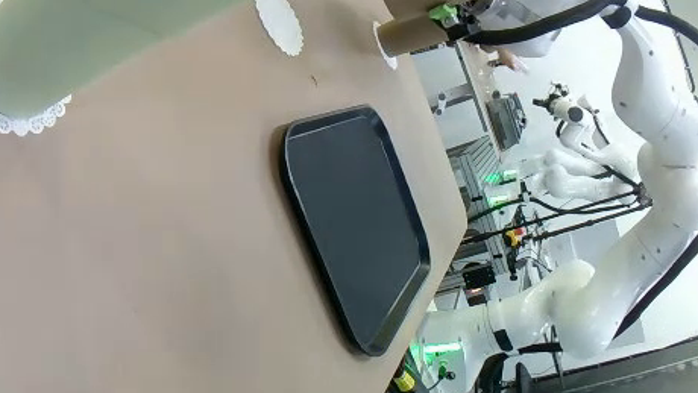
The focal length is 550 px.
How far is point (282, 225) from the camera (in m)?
0.517
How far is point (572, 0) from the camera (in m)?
0.632
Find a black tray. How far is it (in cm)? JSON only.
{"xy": [345, 185], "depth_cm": 69.6}
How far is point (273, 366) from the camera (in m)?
0.433
